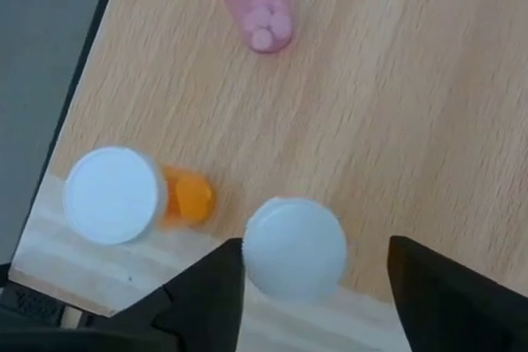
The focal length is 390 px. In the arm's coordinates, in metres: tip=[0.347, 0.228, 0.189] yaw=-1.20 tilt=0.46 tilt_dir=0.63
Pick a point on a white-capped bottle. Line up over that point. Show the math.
White-capped bottle: pixel (294, 247)
Where the gripper would land: (316, 255)
Gap right in the picture: about -0.005 m
Gap up in the picture: about 0.003 m
Picture right, in the arm's axes = (cos(yaw), sin(yaw)) = (cos(-1.20), sin(-1.20)) = (0.362, -0.932)
Picture up, in the arm's axes = (-sin(yaw), cos(yaw)) = (0.932, 0.362)
Move = gap right * picture right + gap up * picture up = -0.005 * (0.362, -0.932) + 0.003 * (0.932, 0.362) = (0.001, 0.006) m
Goal = tip + move = (0.347, 0.228) + (0.001, 0.006) = (0.348, 0.234) m
Length of the move = sqrt(0.001^2 + 0.006^2) = 0.006 m
Lined up before the move (within 0.02 m)? 0.006 < 0.02, so yes
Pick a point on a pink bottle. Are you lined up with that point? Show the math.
Pink bottle: pixel (261, 5)
Where the gripper would land: (316, 255)
Gap right in the picture: about -0.018 m
Gap up in the picture: about 0.082 m
Picture right, in the arm's axes = (cos(yaw), sin(yaw)) = (cos(-1.20), sin(-1.20)) = (0.362, -0.932)
Picture up, in the arm's axes = (-sin(yaw), cos(yaw)) = (0.932, 0.362)
Move = gap right * picture right + gap up * picture up = -0.018 * (0.362, -0.932) + 0.082 * (0.932, 0.362) = (0.070, 0.046) m
Goal = tip + move = (0.347, 0.228) + (0.070, 0.046) = (0.417, 0.274) m
Length of the move = sqrt(0.070^2 + 0.046^2) = 0.084 m
Lined up (within 0.02 m)? 0.084 >= 0.02, so no
